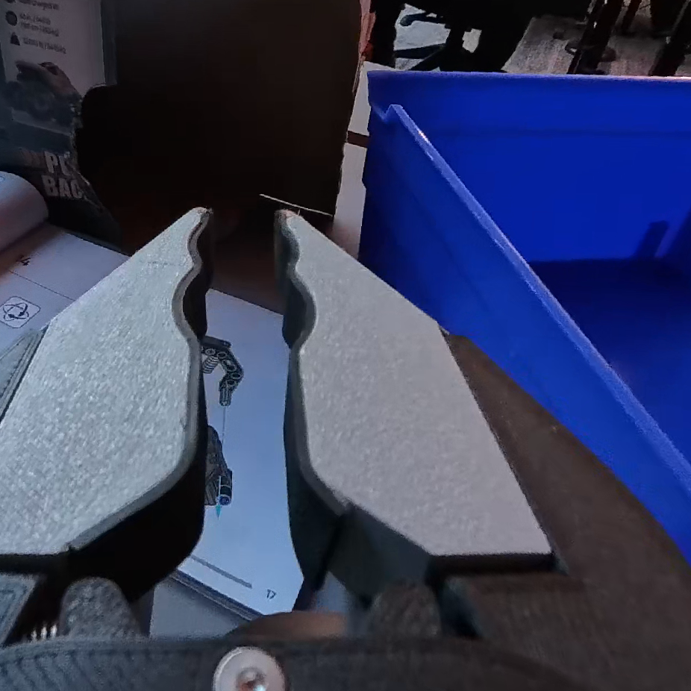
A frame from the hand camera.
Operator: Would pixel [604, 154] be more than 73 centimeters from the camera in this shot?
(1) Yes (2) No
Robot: 2
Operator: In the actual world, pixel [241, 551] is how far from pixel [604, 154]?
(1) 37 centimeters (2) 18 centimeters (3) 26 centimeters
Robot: 3
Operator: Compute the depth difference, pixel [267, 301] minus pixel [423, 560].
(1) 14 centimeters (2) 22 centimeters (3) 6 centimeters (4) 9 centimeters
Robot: 2
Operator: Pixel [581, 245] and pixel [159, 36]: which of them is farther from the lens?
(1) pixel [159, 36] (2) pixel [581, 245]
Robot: 2
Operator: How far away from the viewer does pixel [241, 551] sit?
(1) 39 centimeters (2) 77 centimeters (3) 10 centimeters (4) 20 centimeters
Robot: 4
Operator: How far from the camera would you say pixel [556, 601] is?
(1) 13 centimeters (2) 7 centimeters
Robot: 2
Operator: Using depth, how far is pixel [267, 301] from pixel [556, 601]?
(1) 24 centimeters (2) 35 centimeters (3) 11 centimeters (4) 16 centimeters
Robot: 1
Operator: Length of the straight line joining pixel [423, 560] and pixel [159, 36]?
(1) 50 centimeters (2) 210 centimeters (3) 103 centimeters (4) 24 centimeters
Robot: 4
